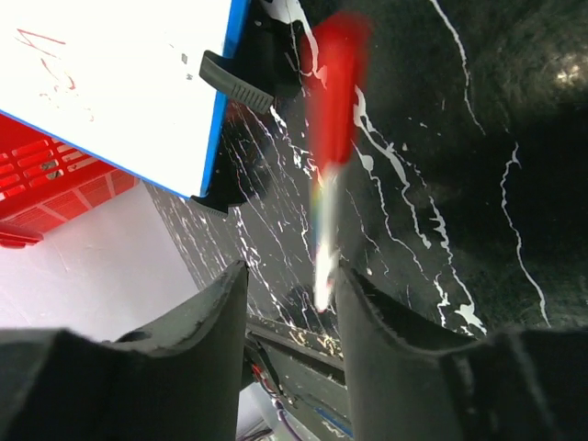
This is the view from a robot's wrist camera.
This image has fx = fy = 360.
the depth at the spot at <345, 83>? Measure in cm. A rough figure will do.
13 centimeters

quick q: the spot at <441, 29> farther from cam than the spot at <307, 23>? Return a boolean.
false

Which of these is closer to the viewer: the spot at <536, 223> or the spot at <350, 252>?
the spot at <536, 223>

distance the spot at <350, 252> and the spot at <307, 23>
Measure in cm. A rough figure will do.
11 centimeters

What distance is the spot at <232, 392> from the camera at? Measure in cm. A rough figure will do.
10 centimeters

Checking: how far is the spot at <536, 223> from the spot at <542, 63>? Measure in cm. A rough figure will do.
4 centimeters

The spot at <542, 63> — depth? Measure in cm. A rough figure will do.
8 centimeters

